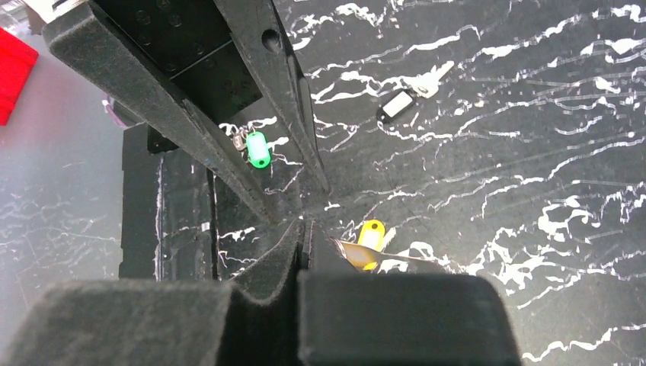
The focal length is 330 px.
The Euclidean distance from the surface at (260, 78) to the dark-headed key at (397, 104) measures 243 mm.
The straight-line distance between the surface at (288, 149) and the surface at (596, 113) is 304 mm.
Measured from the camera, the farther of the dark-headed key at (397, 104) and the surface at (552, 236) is the dark-headed key at (397, 104).
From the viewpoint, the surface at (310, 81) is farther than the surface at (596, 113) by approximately 99 mm.
